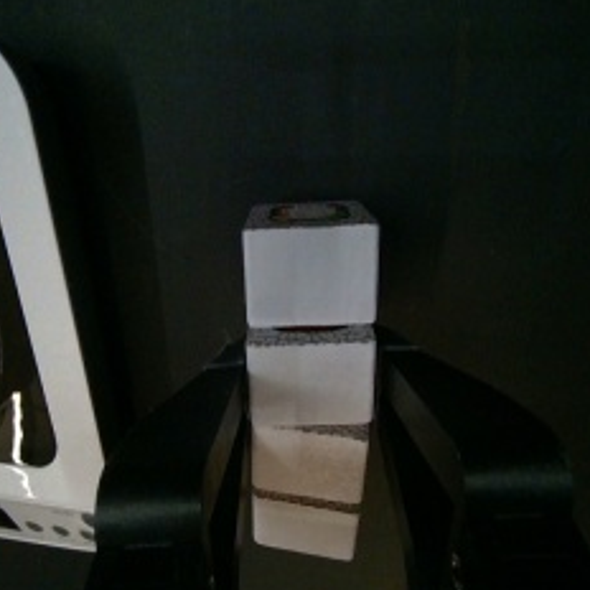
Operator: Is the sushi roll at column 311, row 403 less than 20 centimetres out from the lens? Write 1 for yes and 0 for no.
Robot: 1
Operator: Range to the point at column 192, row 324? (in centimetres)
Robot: ~17.4 centimetres.
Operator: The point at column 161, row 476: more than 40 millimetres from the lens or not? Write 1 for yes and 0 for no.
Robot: 1
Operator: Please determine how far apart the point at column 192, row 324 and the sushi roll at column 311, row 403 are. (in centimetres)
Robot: ~7.9 centimetres.
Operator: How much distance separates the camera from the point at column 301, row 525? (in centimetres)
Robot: ~12.4 centimetres.
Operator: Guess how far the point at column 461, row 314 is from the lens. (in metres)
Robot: ~0.155 metres.
